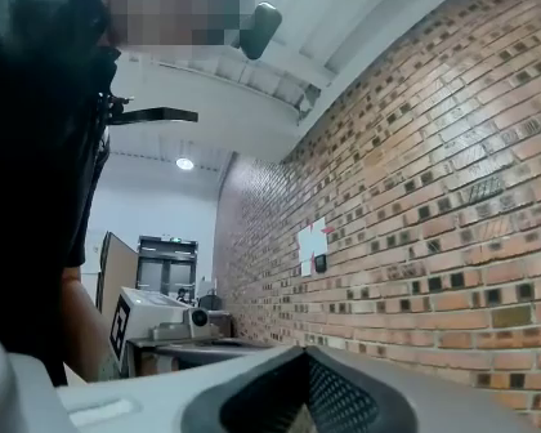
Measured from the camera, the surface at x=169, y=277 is 17.1 feet away.
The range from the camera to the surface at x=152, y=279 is 16.7 feet.
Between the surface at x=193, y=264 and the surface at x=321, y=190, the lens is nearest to the surface at x=321, y=190.
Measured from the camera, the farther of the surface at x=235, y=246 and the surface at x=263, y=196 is the surface at x=235, y=246.
